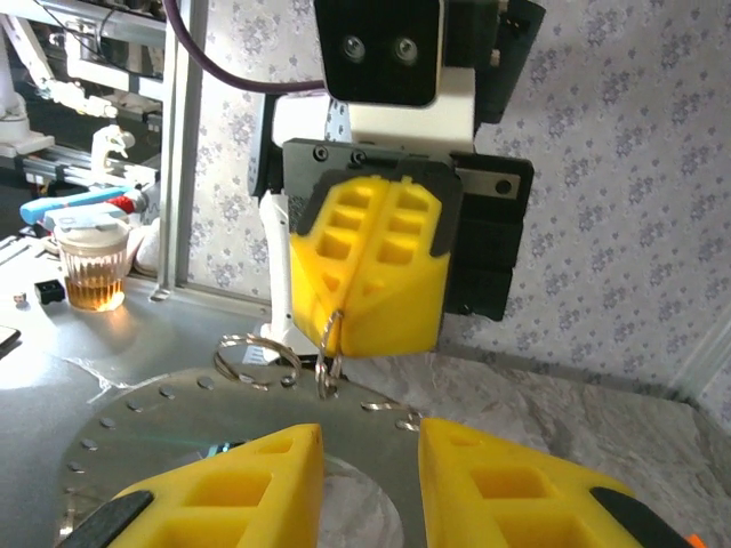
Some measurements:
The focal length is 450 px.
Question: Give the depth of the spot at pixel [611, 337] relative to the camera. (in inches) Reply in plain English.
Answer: The spot at pixel [611, 337] sits about 33.7 in away.

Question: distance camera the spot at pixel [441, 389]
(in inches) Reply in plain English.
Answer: 28.1 in or so.

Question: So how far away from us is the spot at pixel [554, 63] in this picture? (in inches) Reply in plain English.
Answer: Estimated at 24.9 in.

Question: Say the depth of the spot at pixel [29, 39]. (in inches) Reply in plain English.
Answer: Around 36.4 in.

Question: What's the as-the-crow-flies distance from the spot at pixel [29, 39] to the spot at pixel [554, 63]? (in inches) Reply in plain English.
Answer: Best guess: 40.8 in.

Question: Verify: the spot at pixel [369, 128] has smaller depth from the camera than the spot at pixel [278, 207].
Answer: Yes

